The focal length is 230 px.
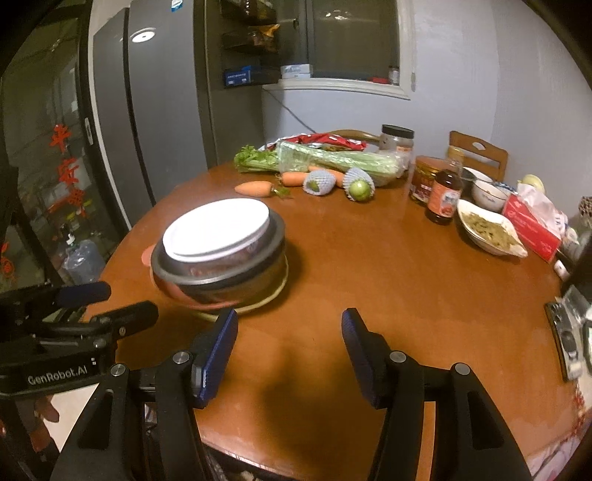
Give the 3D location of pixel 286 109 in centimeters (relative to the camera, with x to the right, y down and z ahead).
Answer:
(-3.2, -91.8, 125.3)

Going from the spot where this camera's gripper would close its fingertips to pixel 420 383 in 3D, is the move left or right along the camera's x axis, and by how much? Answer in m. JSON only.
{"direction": "right", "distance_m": 0.042}

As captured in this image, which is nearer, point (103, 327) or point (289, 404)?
point (103, 327)

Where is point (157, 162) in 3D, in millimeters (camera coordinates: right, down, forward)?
(-702, -472, 973)

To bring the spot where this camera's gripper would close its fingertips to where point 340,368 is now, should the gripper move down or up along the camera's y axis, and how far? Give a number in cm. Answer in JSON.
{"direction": "down", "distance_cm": 7.1}

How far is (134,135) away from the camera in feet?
2.938

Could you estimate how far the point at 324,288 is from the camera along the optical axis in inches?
10.58

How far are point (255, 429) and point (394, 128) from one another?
65.5 centimetres

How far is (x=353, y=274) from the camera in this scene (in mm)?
285

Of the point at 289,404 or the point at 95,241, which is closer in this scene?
the point at 289,404

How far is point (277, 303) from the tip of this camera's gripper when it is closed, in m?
0.127

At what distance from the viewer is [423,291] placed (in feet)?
0.844

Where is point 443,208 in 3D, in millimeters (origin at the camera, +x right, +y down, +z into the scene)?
(281, -82, 351)

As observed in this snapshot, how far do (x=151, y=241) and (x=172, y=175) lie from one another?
0.829 metres

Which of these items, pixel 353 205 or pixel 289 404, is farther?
pixel 353 205

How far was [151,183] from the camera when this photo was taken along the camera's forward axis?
107.6cm

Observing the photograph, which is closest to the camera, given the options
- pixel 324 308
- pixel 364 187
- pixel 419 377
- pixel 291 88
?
pixel 419 377

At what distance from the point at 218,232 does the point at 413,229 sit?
1.072 ft

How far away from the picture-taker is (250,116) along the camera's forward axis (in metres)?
1.164

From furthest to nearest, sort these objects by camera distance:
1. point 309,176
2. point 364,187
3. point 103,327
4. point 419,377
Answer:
1. point 309,176
2. point 364,187
3. point 103,327
4. point 419,377

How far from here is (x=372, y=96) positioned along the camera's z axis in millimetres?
1066

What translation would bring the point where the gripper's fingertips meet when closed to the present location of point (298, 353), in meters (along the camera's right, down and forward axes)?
(0.005, 0.060, 0.076)

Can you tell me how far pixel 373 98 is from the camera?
1.073 meters

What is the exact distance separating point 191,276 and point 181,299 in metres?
0.031

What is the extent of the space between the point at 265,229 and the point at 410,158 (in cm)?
43.7

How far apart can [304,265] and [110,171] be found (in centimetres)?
161.4

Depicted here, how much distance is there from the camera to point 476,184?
45.1cm
